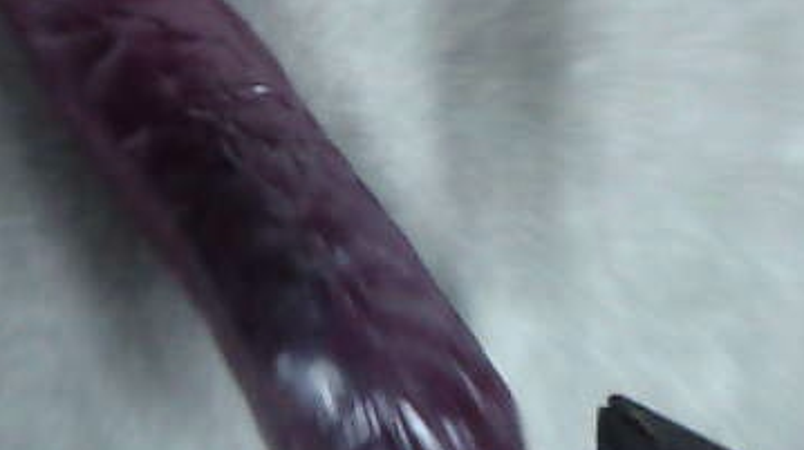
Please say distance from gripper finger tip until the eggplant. 4.5cm
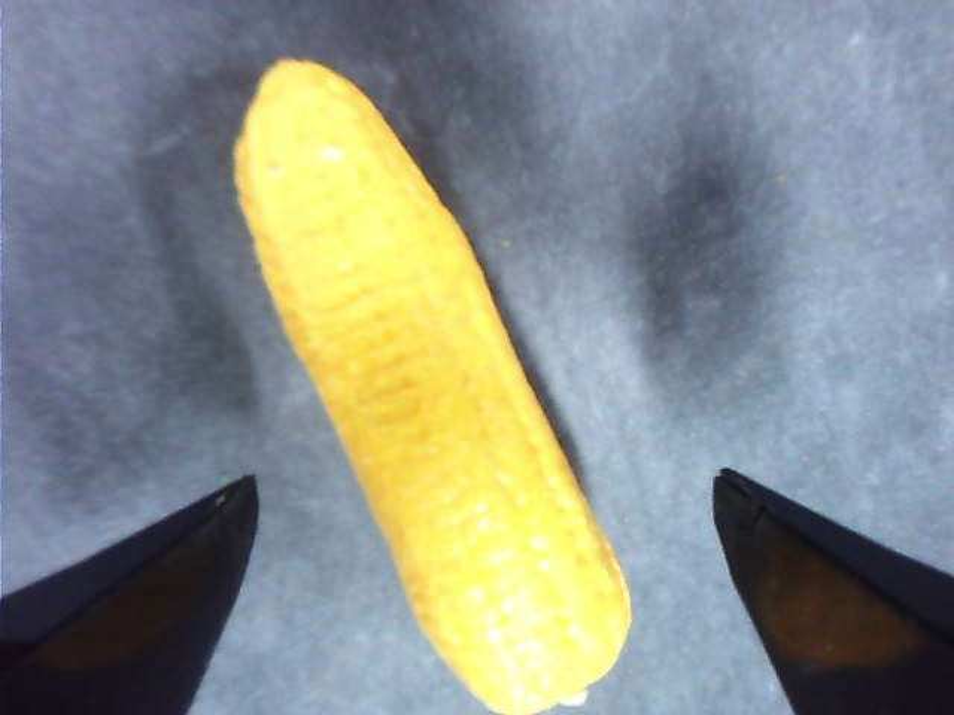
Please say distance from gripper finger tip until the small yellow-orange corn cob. 2.3cm
